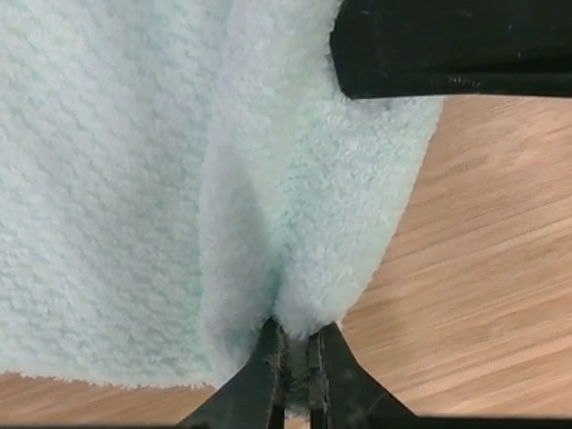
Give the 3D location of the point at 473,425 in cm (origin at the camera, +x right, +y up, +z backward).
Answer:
(1.1, -1.3, -3.3)

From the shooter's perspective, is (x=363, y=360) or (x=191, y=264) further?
(x=363, y=360)

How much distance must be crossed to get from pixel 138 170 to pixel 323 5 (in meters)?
0.050

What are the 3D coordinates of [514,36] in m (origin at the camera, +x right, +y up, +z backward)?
(0.030, 0.023, -0.077)

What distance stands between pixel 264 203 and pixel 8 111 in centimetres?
5.3

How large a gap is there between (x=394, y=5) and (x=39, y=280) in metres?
0.089

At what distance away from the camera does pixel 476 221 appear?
0.458ft

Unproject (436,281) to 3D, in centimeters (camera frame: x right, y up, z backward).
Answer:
(3.8, -1.7, -14.5)

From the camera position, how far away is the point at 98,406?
0.158m

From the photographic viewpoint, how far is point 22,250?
0.123 meters

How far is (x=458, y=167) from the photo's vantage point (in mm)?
135

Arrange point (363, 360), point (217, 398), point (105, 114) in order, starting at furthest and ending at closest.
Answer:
point (363, 360) → point (105, 114) → point (217, 398)

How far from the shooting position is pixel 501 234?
0.140 metres

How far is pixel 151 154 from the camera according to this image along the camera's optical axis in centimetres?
12.1

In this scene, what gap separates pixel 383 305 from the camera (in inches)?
5.79

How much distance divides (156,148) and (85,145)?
14 mm

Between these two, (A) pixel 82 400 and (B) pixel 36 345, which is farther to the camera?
(A) pixel 82 400

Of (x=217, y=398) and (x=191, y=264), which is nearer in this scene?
(x=217, y=398)

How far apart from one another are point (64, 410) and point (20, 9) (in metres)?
0.103

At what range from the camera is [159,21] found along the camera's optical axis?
11.4cm

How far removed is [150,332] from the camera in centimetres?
13.2

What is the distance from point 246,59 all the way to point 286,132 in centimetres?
1.5

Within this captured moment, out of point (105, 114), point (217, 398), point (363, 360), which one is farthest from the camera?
point (363, 360)
